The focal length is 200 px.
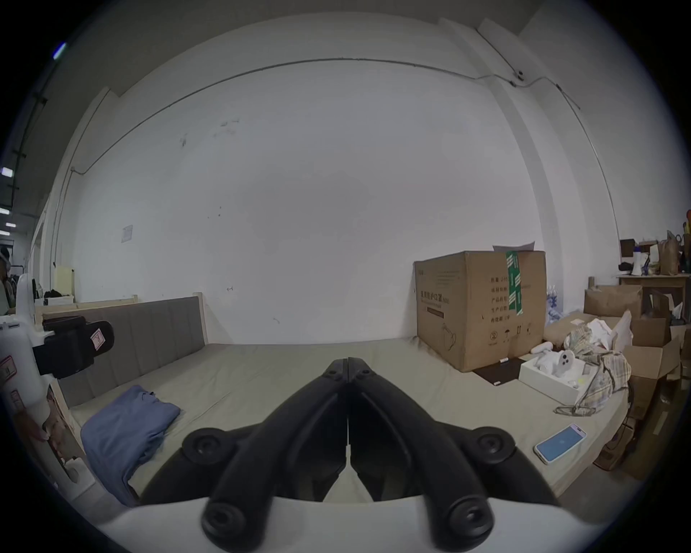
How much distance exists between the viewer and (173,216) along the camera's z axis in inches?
49.76

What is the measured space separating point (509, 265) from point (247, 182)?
1.668 m

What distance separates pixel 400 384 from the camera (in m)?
0.676

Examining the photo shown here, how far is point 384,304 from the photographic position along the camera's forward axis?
130.1cm

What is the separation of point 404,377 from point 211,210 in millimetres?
1625

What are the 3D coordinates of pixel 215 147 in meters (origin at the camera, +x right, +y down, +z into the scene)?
(-1.108, -1.107, 1.281)

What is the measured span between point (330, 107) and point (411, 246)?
1323 millimetres

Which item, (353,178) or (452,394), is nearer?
(452,394)

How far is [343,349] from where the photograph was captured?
3.685ft

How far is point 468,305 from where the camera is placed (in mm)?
693

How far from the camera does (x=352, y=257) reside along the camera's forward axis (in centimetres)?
130.0

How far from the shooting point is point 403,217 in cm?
131.2

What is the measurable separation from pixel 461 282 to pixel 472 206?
97.0cm

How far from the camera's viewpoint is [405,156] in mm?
1319

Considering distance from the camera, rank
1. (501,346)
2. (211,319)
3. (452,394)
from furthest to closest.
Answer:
(211,319) > (501,346) > (452,394)

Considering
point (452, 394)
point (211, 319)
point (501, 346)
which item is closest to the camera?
point (452, 394)

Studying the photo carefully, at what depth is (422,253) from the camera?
4.305 feet

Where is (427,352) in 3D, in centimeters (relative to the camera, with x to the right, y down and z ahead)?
(42.8, 39.6, 97.0)

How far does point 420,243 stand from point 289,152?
1150 millimetres

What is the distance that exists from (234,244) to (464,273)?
1377 mm

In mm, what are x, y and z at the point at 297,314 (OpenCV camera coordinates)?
(-307, 245, 1284)

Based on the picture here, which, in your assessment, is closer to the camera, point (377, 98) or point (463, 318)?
point (463, 318)

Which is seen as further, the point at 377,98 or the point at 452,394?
the point at 377,98
